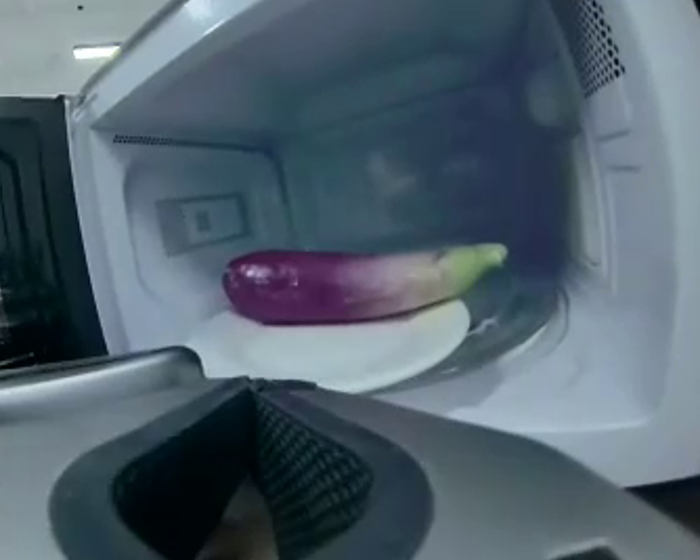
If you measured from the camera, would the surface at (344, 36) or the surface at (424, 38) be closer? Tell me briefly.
The surface at (344, 36), it seems.
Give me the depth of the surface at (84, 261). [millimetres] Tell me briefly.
Looks like 163 millimeters.
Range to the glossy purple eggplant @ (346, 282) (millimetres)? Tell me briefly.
Somewhere near 167 millimeters.
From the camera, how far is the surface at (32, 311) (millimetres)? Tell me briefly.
139 millimeters or so.
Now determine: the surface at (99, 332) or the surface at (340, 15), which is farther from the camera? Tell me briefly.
The surface at (99, 332) sits farther back.
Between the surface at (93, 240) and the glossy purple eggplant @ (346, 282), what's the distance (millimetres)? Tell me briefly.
Roughly 170 millimeters in a straight line.
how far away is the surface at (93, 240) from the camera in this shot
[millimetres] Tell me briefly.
The surface at (93, 240) sits about 165 millimeters away.
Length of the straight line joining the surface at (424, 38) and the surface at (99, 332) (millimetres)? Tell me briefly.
It comes to 294 millimeters.
